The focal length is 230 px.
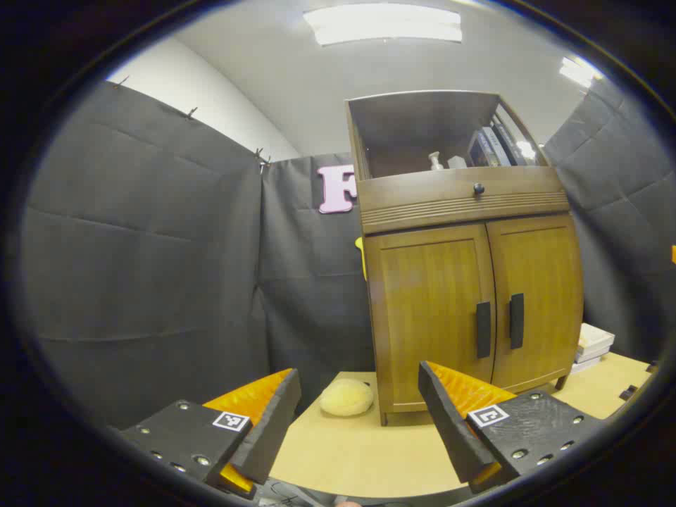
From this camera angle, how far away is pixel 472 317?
35.5 cm

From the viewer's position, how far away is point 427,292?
37.3 cm

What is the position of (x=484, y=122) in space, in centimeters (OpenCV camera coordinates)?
(54.1, -57.3, 58.2)

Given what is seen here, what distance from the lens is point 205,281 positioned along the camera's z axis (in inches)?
30.89

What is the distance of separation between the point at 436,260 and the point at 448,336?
0.166 meters

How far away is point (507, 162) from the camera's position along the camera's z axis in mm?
509

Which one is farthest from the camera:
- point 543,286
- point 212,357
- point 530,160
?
point 212,357

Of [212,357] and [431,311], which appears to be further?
[212,357]

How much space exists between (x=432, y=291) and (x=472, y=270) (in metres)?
0.093

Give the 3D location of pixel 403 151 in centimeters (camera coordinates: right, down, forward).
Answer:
(25.5, -47.0, 79.4)

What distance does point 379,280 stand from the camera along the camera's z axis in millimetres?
381

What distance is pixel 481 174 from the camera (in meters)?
0.387

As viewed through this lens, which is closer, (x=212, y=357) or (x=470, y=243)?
(x=470, y=243)

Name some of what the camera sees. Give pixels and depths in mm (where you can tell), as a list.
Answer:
- light wooden tabletop (355, 451)
- small white bottle (435, 161)
- small dark round knob (478, 187): 374 mm
- brown wooden double-door shoe cabinet (467, 281): 367 mm
- dark vertical handle (483, 330): 326 mm

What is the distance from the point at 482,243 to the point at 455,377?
36.0 centimetres

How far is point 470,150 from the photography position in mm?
706

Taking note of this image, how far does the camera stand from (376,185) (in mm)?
420

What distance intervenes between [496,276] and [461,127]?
2.302ft
